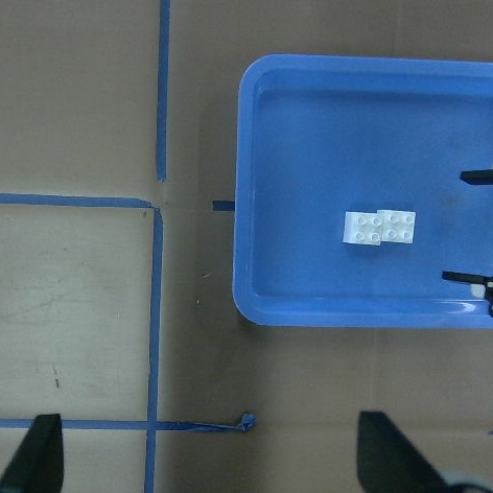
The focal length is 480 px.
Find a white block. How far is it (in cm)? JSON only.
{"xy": [361, 227], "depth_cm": 49.3}
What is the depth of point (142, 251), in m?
0.510
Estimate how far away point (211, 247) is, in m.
0.511
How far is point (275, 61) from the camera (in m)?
0.467
